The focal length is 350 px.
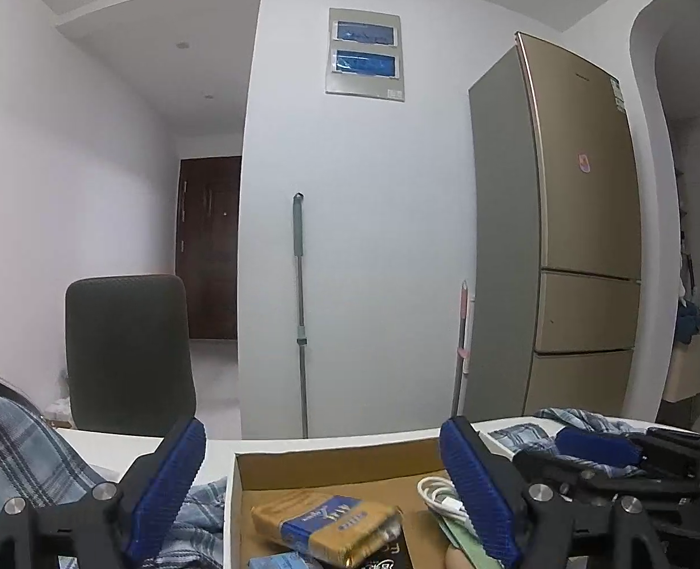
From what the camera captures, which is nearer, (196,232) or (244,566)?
(244,566)

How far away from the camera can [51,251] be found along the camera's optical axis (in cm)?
150.7

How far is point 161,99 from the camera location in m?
2.573

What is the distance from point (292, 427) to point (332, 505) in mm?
1250

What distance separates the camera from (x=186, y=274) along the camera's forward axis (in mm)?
3786

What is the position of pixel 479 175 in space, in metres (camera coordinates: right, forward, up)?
(0.537, 1.336, 0.457)

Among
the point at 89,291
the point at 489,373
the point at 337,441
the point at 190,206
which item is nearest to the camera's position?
the point at 337,441

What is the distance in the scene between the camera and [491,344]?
1.234m

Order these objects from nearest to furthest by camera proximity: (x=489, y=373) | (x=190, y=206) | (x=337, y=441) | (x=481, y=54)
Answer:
(x=337, y=441) → (x=489, y=373) → (x=481, y=54) → (x=190, y=206)

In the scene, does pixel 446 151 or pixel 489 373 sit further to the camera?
pixel 446 151

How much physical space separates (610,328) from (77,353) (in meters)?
1.621

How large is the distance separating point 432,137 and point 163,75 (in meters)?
2.240

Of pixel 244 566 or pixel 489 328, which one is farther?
pixel 489 328

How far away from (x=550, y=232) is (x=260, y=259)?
1009mm

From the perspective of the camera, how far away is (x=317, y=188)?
1.316 meters

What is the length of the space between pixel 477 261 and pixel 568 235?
1.654ft

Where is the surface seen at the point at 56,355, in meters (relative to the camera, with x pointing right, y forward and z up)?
(-1.772, 1.548, -0.374)

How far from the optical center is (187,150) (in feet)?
12.051

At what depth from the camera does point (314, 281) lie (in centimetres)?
132.9

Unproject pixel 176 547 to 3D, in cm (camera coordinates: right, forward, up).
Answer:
(-10.3, 14.8, -15.6)

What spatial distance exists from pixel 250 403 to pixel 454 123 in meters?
1.459

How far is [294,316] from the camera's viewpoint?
1.323m

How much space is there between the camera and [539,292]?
942 mm
